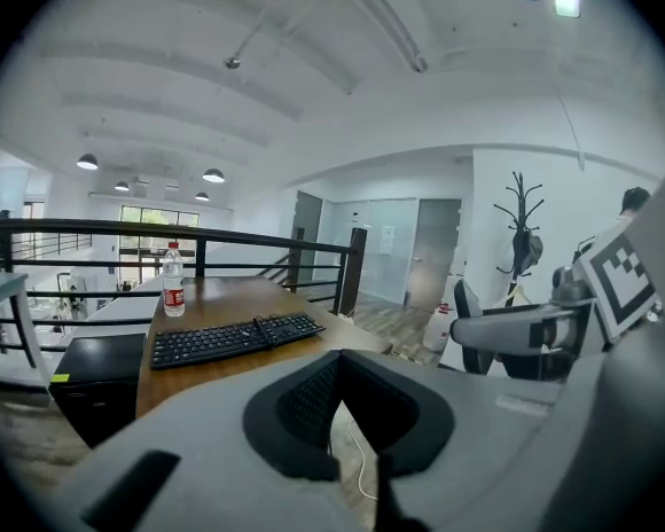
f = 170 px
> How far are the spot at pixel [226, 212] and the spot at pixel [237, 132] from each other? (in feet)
Best guess: 12.0 ft.
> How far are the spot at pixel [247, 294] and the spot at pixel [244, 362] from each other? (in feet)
Best guess: 1.6 ft.
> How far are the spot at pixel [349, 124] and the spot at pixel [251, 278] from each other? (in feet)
Best guess: 8.5 ft.
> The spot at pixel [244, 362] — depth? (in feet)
1.1 ft, roughly.
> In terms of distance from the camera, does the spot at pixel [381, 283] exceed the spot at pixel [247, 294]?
yes
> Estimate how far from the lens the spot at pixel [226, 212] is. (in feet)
It's 20.4 ft away.
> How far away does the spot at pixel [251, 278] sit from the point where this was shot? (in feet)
Looks like 3.6 ft.
